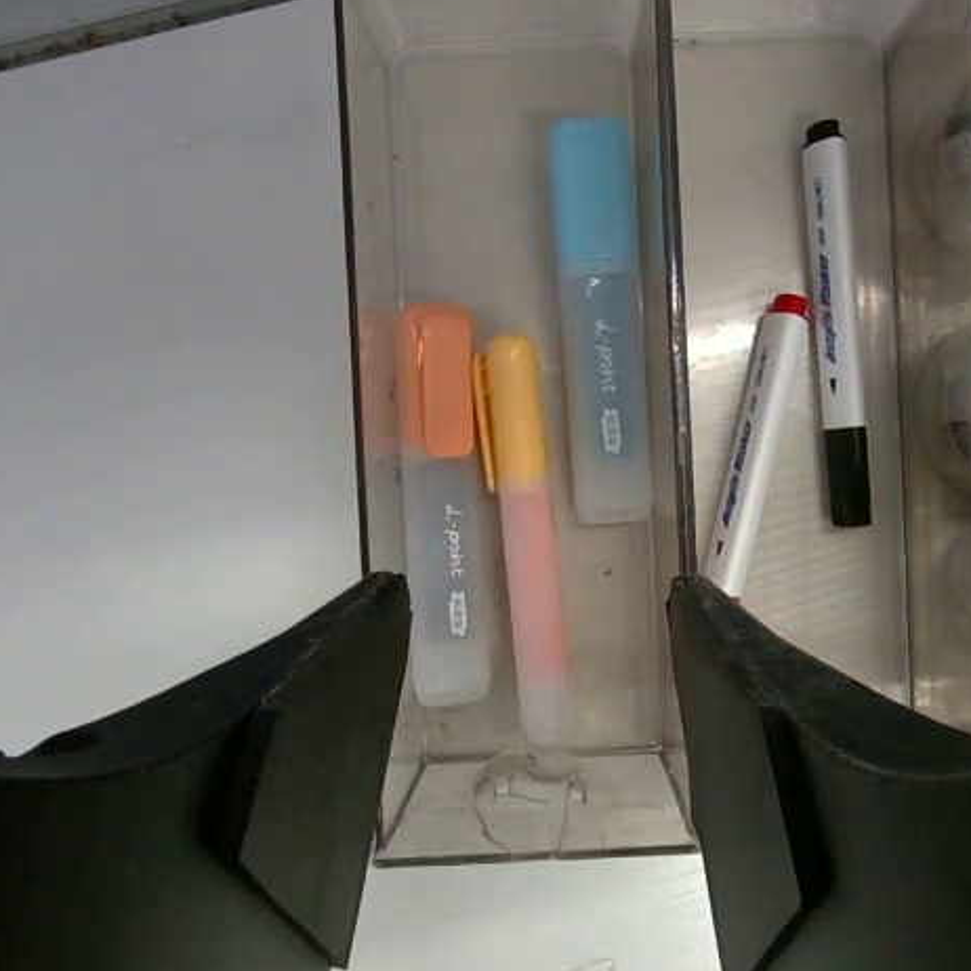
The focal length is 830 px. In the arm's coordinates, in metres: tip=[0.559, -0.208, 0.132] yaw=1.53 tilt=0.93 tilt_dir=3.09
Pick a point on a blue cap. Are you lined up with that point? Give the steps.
Blue cap: at (591, 146)
Going straight down, the gripper lands at: (542, 567)
Offset right in the image ~ 0.015 m
Offset up in the image ~ 0.122 m
Image right, in the arm's axes = (cos(yaw), sin(yaw)) = (cos(1.53), sin(1.53)) = (0.041, 0.999)
Image up, in the arm's axes = (-sin(yaw), cos(yaw)) = (-0.999, 0.041)
Move = offset right * image right + offset up * image up = 0.015 * (0.041, 0.999) + 0.122 * (-0.999, 0.041) = (-0.121, 0.020) m
New position = tip + move = (0.559, -0.208) + (-0.121, 0.020) = (0.438, -0.188) m
Length of the move = sqrt((-0.121)**2 + 0.020**2) = 0.123 m
Lined up (within 0.02 m)? 0.123 >= 0.02, so no
